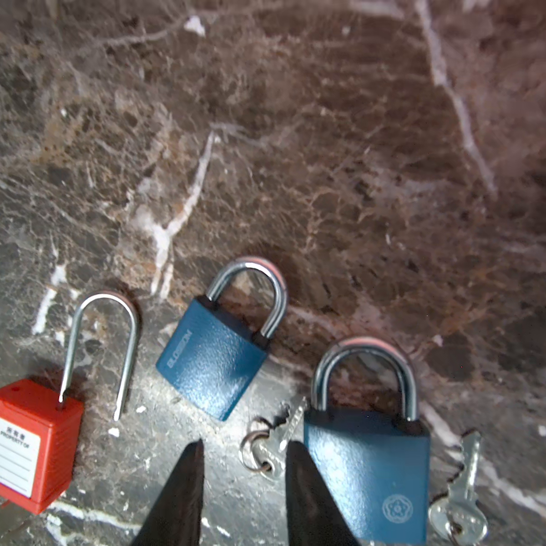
If this image were displayed mirrored, would the metal key seen at (456, 516) show up on the left or right half?
=> Left
If a marble started at the metal key seen at (456, 516) and rolled straight toward the left edge of the photo, would it cross the photo's centre line?
=> Yes
